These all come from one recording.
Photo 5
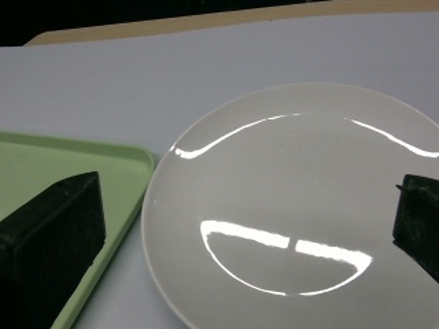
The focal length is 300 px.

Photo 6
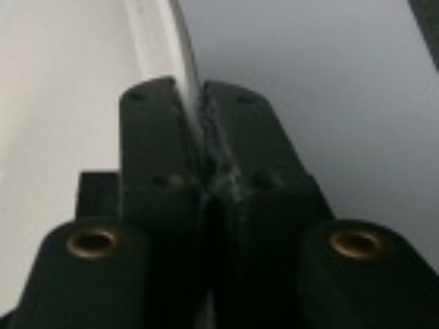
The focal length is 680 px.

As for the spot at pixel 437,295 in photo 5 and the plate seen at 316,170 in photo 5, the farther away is the plate seen at 316,170 in photo 5.
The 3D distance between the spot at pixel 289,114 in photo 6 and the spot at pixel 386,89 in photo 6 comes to 0.03 m.
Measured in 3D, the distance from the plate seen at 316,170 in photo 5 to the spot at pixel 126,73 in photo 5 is 0.29 m.
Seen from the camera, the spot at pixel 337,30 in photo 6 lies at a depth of 0.19 m.
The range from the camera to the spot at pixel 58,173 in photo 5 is 0.28 m.
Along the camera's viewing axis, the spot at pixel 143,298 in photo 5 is 0.18 m out.
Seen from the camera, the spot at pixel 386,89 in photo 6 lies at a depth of 0.18 m.
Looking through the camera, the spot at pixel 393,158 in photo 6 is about 0.17 m away.
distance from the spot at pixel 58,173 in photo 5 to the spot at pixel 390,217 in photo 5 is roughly 0.28 m
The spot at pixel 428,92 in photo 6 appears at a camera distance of 0.17 m.
